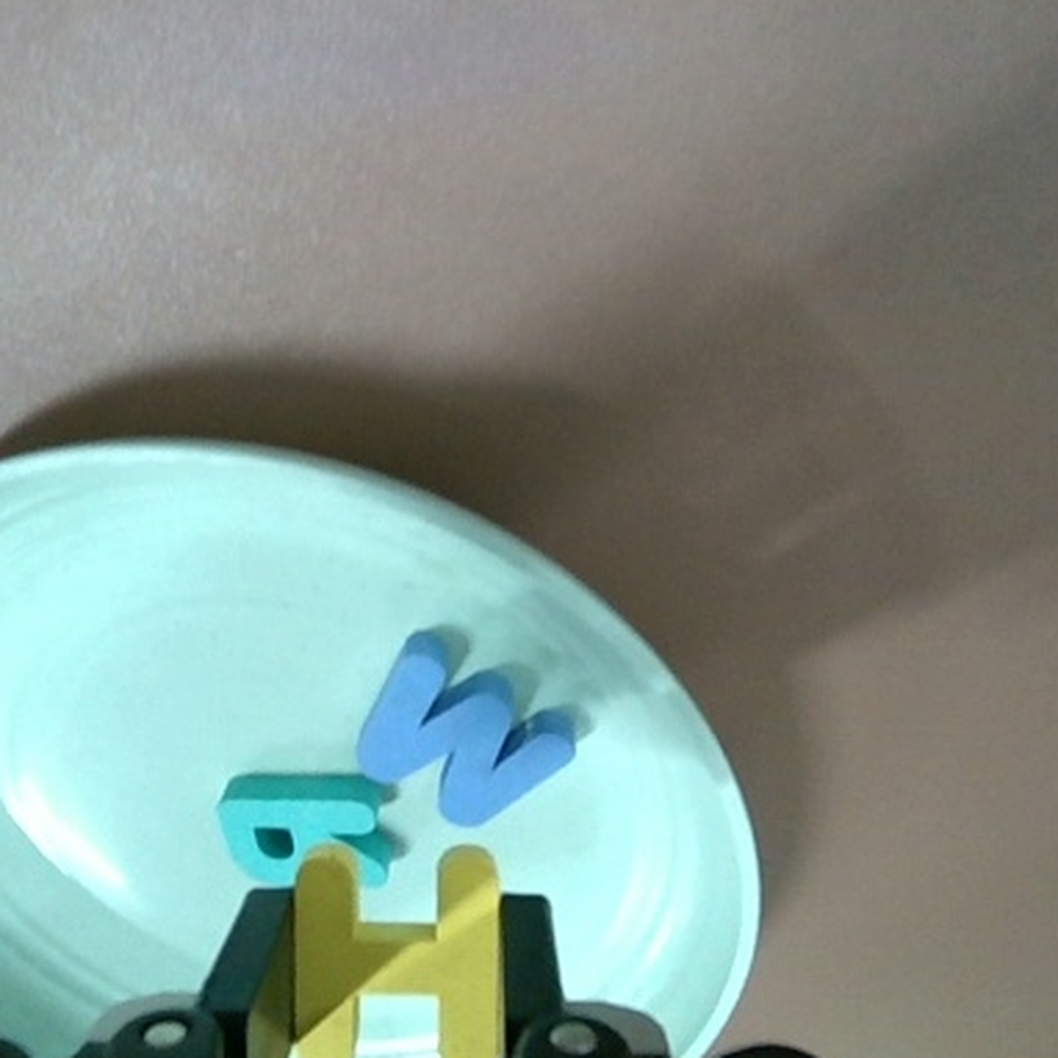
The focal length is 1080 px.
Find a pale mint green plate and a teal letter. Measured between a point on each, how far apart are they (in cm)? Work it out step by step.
Pale mint green plate: pixel (40, 707), depth ≈ 22.5 cm
Teal letter: pixel (294, 823), depth ≈ 22.0 cm
Offset across the image ≈ 5.9 cm
Depth offset = 22.5 - 22.0 = 0.5 cm
Distance = √(offset across the image² + depth offset²) = √(5.9² + 0.5²) = 5.9 cm
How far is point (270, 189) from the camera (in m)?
0.168
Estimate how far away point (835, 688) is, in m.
0.201
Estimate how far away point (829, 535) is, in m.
0.185
